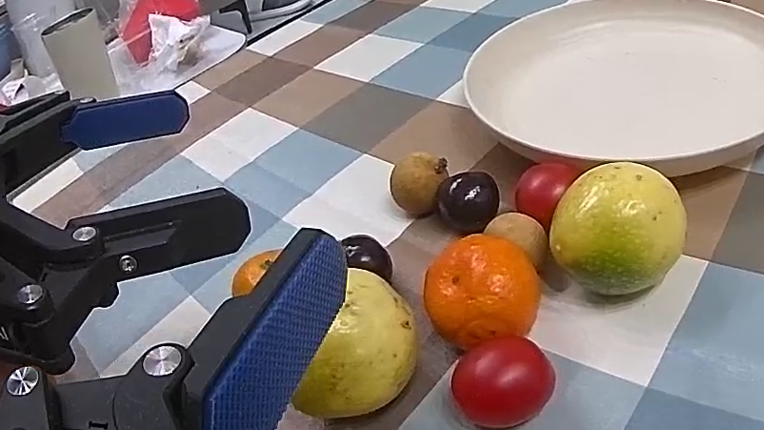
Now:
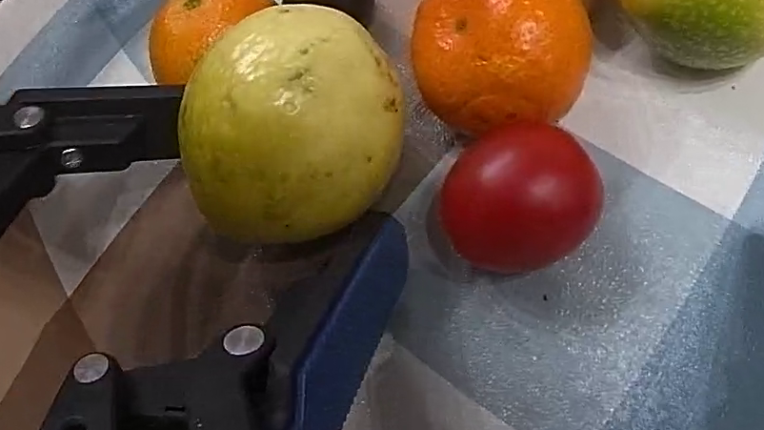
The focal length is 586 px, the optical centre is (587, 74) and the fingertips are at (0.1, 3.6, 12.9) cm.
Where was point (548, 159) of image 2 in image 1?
[519, 357]
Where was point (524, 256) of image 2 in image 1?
[508, 417]
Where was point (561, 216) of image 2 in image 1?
[531, 390]
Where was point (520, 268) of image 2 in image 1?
[506, 425]
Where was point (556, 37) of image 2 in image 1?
[516, 283]
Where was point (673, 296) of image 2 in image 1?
out of view
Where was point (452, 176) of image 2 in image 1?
[458, 369]
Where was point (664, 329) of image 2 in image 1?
out of view
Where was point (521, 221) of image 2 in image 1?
[504, 395]
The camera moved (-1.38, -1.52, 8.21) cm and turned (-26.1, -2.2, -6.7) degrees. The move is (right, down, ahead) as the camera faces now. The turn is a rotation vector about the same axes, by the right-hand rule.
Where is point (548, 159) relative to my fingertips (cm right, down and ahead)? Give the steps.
Same point in image 1: (519, 357)
Lens distortion: too large to triangulate
Estimated depth ≈ 11.9 cm
Right of the camera = (x − centre x) × depth ÷ focal length = (548 − 587) × 11.9 ÷ 586 = -0.8 cm
Down from the camera = (y − centre y) × depth ÷ focal length = (159 − 74) × 11.9 ÷ 586 = 1.7 cm
From the fingertips = (right, down, depth) − fingertips = (-0.8, 1.7, 11.9) − (0.1, 3.6, 12.9) = (-0.9, -1.9, -1.0) cm
Between the fingers? no
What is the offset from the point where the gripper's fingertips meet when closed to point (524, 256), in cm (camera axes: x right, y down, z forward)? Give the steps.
Same point in image 1: (508, 417)
Lens distortion: too large to triangulate
Estimated depth ≈ 11.7 cm
Right of the camera ≈ -1.3 cm
Down from the camera ≈ 3.8 cm
From the fingertips = (right, down, depth) − fingertips = (-1.3, 3.8, 11.7) − (0.1, 3.6, 12.9) = (-1.4, 0.2, -1.2) cm
Between the fingers? yes
